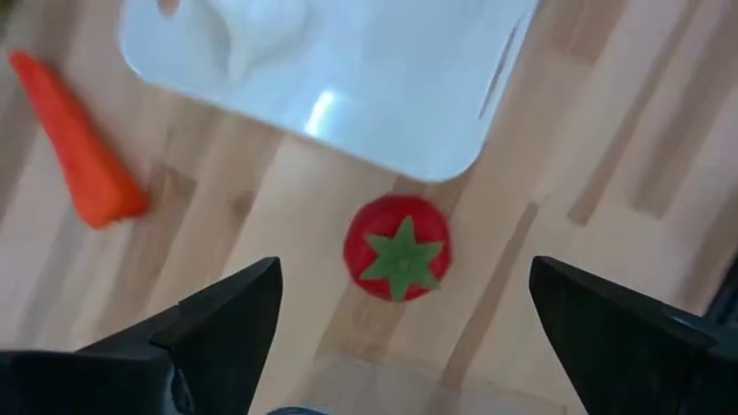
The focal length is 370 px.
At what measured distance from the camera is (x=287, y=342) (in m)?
0.279

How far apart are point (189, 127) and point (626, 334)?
11.34 inches

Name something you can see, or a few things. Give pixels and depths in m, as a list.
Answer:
- red round fruit (399, 247): 0.206 m

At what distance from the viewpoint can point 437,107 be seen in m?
0.260

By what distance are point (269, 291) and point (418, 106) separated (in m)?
0.200

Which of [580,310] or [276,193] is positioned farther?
[276,193]

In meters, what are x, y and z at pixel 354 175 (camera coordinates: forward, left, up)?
(0.269, 0.013, 0.026)

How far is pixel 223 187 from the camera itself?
0.904 ft

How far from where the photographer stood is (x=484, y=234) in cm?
26.5

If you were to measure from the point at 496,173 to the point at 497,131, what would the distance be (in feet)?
0.095

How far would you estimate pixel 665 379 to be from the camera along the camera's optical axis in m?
0.063

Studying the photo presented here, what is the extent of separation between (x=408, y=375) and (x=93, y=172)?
0.262 meters

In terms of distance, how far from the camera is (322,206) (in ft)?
0.891

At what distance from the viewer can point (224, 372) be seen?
0.243 feet

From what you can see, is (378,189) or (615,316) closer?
(615,316)

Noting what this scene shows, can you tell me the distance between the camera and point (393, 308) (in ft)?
0.893

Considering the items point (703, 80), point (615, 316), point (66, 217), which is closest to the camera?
point (615, 316)

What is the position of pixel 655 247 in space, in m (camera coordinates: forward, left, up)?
(0.258, -0.197, -0.025)
